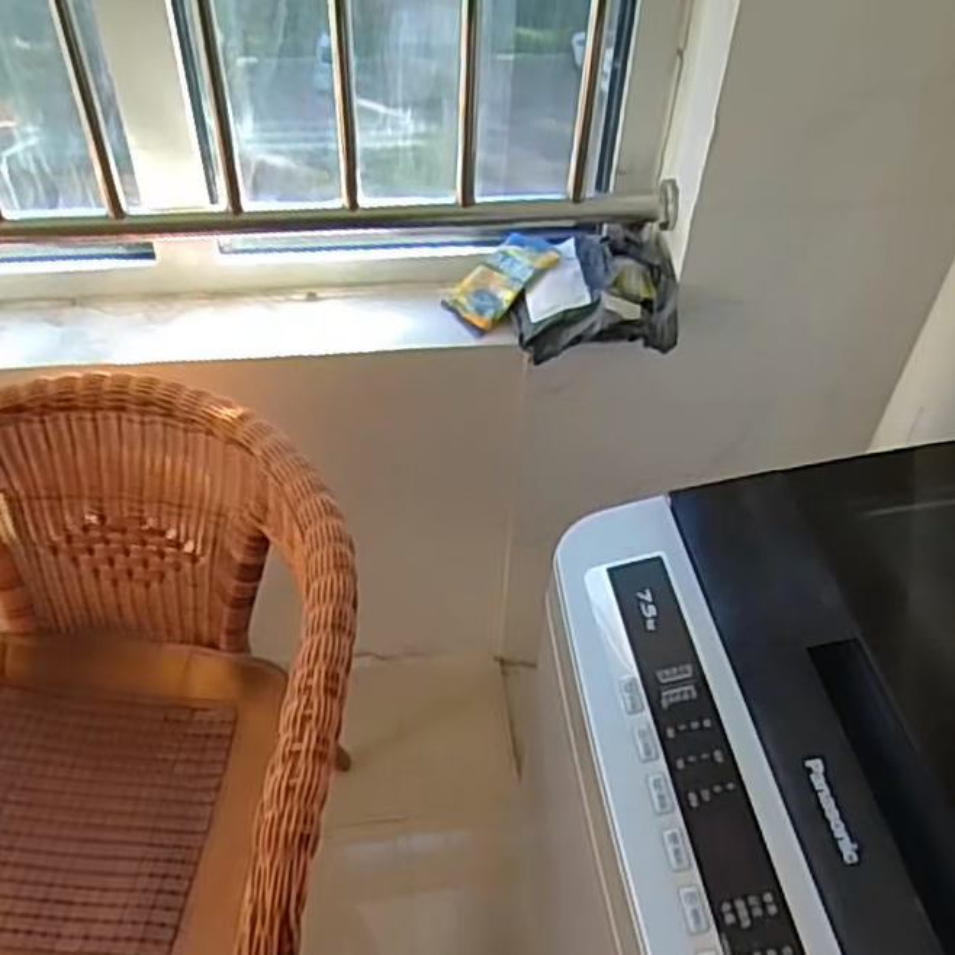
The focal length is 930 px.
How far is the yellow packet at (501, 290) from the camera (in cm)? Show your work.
Endpoints: (543, 240), (464, 323)
Physical size ~ 14.5 cm
Apparent size = sqrt((543 - 464)**2 + (323 - 240)**2) = 115 px
Distance = focal length * physical size / apparent size = 930 * 14.5 / 115 = 117.3 cm
